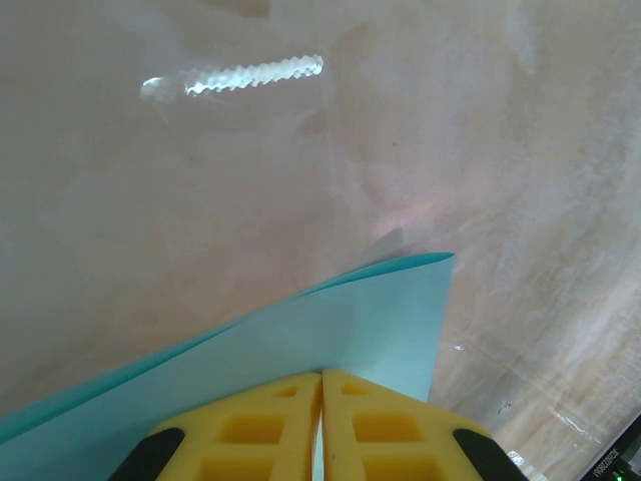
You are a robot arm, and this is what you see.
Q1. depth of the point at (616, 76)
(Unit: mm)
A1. 113 mm

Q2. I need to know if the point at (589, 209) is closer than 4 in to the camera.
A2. no

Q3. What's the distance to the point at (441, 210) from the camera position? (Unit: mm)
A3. 92 mm

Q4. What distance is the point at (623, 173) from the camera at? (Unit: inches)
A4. 5.7 in

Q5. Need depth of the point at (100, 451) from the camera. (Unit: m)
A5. 0.066 m

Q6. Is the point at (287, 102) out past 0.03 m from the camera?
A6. yes

